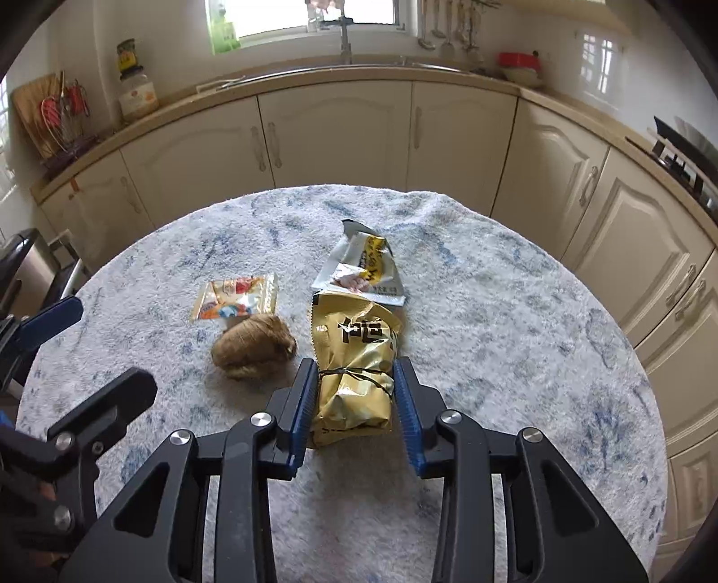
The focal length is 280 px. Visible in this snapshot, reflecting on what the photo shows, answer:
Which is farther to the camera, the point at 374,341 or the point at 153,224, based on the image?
the point at 153,224

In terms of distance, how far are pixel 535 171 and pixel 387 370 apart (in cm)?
99.1

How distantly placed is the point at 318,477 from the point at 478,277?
153 mm

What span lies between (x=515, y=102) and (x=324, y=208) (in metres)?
0.95

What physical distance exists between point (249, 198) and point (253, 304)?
0.17 meters

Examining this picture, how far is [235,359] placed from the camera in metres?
0.12

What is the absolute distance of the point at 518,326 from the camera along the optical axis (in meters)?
0.15

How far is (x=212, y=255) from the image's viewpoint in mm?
204

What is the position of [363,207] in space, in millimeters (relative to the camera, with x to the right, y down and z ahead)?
(9, -75, 231)

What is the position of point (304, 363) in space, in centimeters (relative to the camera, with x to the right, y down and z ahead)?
(-2.0, 2.8, 11.1)

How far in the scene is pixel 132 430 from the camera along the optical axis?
0.11 metres

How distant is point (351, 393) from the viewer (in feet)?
0.34

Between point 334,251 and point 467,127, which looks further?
point 467,127

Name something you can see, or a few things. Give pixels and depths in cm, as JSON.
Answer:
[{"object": "round table", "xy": [515, 323], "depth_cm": 14.8}]

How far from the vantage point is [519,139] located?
0.74 m

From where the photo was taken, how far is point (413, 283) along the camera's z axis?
0.566 feet

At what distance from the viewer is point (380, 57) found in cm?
88.9

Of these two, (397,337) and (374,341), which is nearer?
(374,341)
